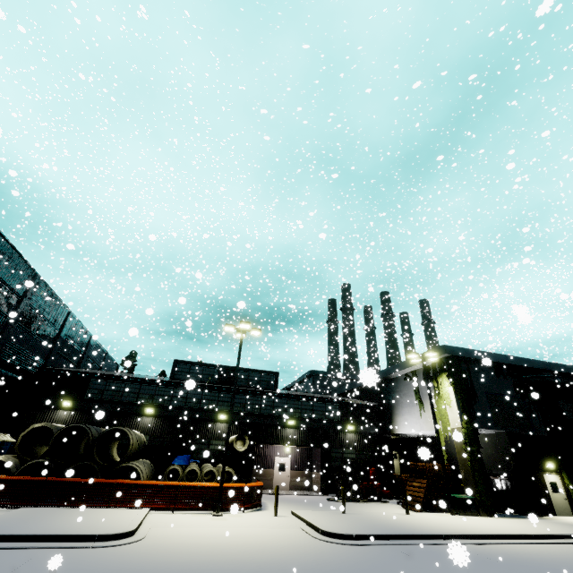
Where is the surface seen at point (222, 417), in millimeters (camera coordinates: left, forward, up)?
(5499, 24609, -11266)

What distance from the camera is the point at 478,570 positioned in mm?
9250

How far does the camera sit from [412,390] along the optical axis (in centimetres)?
2609

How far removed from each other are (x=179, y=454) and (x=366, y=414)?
17.4 meters

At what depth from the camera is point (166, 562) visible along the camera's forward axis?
8391 millimetres

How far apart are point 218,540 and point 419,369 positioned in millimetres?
20895

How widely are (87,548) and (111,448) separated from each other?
11.6 meters

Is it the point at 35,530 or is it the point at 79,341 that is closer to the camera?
the point at 35,530

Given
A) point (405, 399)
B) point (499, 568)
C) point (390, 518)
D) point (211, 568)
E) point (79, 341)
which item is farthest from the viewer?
point (79, 341)

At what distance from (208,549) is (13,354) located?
24792 millimetres

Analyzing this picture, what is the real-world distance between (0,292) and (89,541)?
811 inches

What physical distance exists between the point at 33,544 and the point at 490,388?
27.9 metres

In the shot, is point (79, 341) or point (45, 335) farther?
point (79, 341)

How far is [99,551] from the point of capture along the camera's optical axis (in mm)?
8992

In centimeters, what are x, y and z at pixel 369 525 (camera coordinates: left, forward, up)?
(-383, 1325, -1108)

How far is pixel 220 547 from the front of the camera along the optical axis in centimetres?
1001

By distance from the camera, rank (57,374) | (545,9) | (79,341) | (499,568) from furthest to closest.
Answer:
(79,341), (57,374), (499,568), (545,9)

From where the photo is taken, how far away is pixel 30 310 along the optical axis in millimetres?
25125

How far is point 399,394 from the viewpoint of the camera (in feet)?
90.7

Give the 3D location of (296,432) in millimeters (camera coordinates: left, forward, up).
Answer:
(-929, 25844, -13205)

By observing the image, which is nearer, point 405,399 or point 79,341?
point 405,399

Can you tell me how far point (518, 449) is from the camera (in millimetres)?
20453

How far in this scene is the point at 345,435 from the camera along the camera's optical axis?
26.9 m
